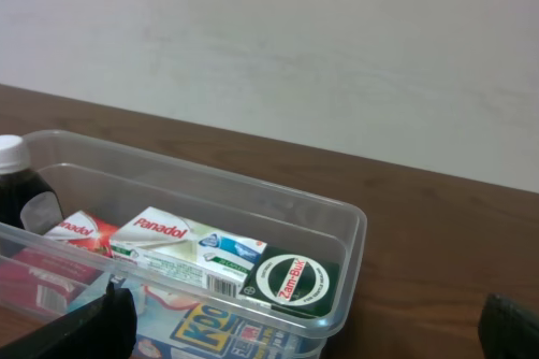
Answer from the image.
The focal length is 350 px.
Tell me whether the container at x=321, y=215 sits left of the fingers. (yes/no)
Answer: No
If you want to line up with the bottle at x=1, y=176, is it a left or a right move?
Answer: Left
how much further does the gripper need to advance to be level with the bottle at x=1, y=176
Answer: 17.6 cm
